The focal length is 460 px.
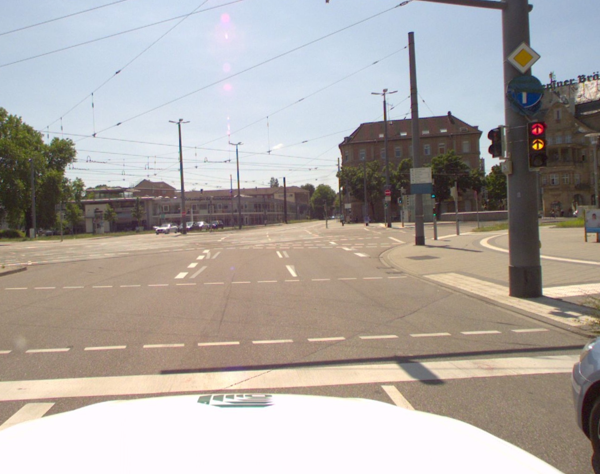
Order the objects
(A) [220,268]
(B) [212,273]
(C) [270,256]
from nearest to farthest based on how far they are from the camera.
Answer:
(B) [212,273]
(A) [220,268]
(C) [270,256]

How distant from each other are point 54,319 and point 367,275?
8.34 meters

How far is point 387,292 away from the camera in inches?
392

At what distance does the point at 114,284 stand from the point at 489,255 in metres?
12.1

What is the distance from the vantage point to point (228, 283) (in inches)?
447

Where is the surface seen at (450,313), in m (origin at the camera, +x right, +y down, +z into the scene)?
(2.33, 1.20, 7.86)

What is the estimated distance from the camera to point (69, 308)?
786 cm

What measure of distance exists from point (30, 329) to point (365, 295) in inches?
246

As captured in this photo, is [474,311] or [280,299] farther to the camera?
[280,299]

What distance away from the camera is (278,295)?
9.57 meters

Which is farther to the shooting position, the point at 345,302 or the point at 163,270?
the point at 163,270

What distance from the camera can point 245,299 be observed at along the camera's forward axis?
351 inches

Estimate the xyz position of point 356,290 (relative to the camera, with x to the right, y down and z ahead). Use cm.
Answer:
(114, 113, 1029)

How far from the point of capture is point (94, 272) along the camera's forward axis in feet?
46.2

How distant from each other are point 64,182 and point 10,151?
1287cm

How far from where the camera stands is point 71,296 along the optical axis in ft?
30.5

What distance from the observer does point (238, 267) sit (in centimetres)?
1517

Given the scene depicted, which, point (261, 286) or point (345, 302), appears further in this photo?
point (261, 286)

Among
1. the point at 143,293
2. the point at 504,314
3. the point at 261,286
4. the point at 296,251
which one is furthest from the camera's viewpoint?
the point at 296,251

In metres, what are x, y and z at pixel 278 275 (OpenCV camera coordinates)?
(-0.68, 1.07, 12.88)

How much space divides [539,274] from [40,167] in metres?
69.4

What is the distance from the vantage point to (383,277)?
12.6 m

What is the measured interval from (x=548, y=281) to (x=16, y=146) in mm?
68213
